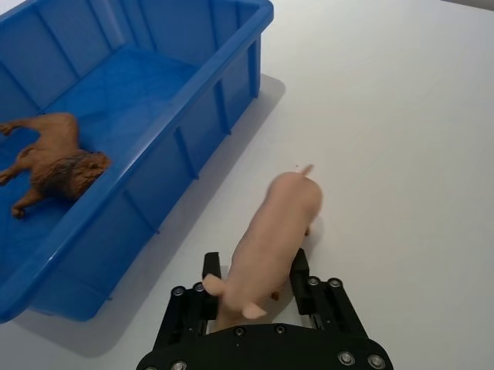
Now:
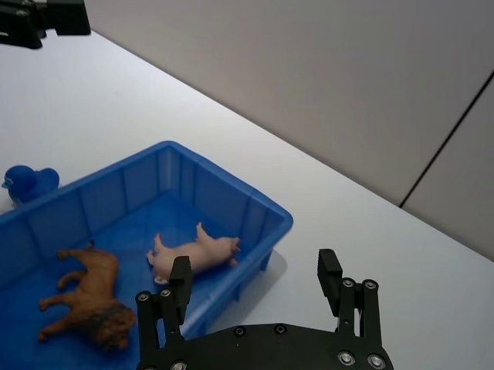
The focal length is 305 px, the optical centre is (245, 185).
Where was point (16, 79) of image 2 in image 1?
out of view
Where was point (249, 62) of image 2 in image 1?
out of view
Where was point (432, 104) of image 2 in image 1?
out of view
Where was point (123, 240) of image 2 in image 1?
[84, 106]
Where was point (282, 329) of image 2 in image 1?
on the gripper
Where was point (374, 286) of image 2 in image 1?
on the gripper
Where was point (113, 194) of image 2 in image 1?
[47, 50]
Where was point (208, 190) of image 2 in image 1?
[164, 20]
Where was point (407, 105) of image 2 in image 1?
out of view
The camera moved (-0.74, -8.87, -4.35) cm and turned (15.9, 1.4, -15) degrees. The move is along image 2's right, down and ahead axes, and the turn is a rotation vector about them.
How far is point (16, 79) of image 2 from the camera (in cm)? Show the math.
In image 1: out of view, so can't triangulate
Depth by eye ≈ 53.7 cm
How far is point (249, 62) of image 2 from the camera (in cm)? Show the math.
In image 1: out of view, so can't triangulate
Depth by eye ≈ 52.8 cm
